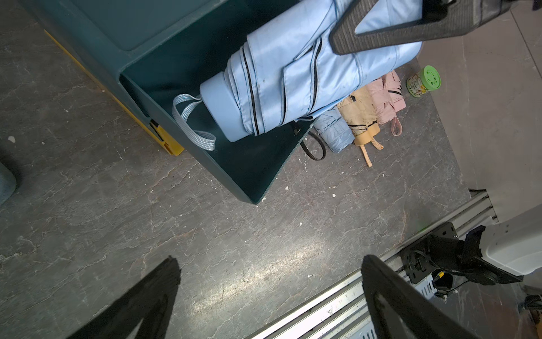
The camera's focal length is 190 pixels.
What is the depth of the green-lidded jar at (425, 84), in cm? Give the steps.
True size ≈ 5.9 cm
Edge pixels: (417, 73), (430, 91)
Apparent size = √((430 − 417)² + (91 − 73)²) = 22 px
Distance from the camera = focal length × true size / apparent size = 190 × 5.9 / 22 = 51.0 cm
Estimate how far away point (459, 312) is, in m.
0.468
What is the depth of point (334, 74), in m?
0.131
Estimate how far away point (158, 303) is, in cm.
8.2
